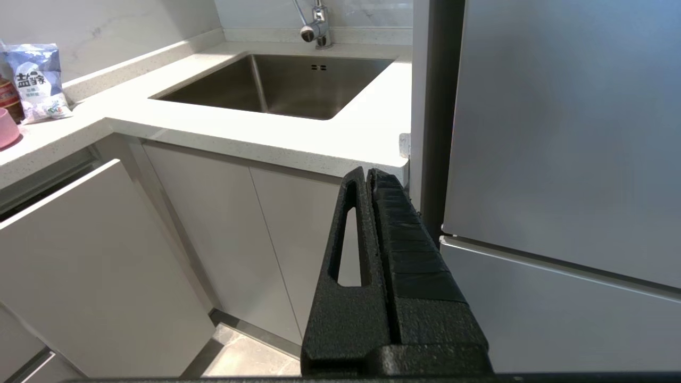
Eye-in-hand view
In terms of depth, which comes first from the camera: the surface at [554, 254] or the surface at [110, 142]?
surface at [554, 254]
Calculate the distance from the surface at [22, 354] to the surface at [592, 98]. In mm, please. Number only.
1062
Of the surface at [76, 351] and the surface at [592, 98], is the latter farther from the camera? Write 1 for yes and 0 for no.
0
